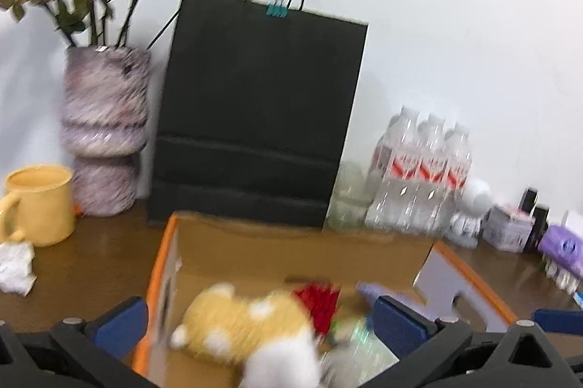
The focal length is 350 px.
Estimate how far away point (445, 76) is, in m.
0.56
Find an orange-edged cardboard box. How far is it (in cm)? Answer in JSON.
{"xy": [163, 270], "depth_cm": 27.7}
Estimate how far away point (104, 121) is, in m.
0.41
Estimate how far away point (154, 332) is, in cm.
21.9
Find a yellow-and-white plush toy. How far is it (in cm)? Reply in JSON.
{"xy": [244, 321], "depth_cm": 25.9}
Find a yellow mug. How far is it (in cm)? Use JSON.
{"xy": [37, 206], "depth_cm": 35.4}
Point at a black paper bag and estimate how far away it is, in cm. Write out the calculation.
Position in the image: (259, 114)
Endpoints: (160, 102), (345, 139)
Span in pixels = √((345 − 160)² + (139 − 102)²) = 189 px
Real span ≈ 25.2 cm
Distance from the camera = focal length × real span ÷ span in pixels = 350 × 25.2 ÷ 189 = 46.7 cm
